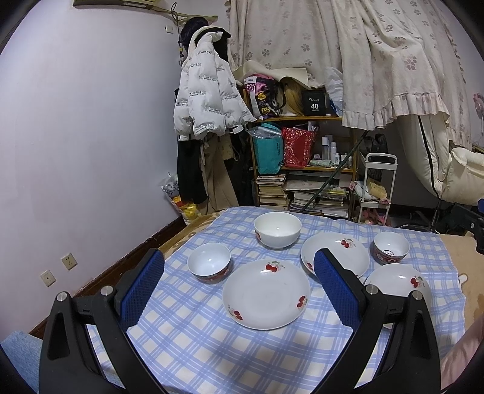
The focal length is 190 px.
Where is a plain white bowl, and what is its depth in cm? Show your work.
Position in the image: (278, 230)
Edge pixels: (255, 230), (300, 230)
Span in the image = 300 − 255 = 45 px
Real span ≈ 13.4 cm
Depth = focal length × real span / span in the image = 190 × 13.4 / 45 = 56.6 cm
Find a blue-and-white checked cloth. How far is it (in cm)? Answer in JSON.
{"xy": [185, 335], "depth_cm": 28.4}
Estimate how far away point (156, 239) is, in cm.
128.9
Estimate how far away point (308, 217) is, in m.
0.632
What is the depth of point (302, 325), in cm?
28.4
